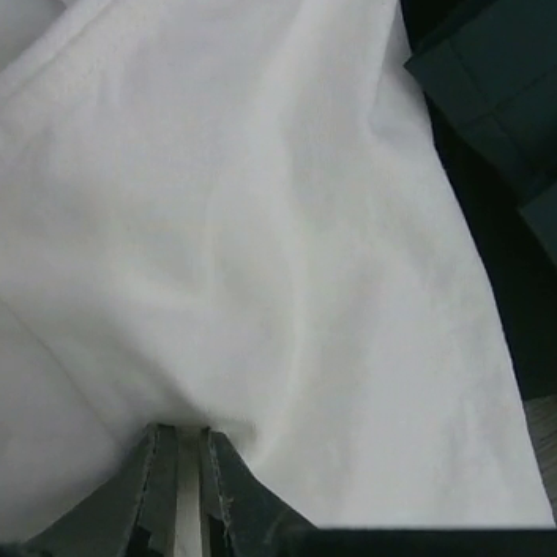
1. Along the tool's pointing axis, how far past the tip is the white cloth seen at (191, 220)?
(1) 8.7 cm
(2) 4.8 cm
(3) 1.5 cm
(4) 2.7 cm
(4) 2.7 cm
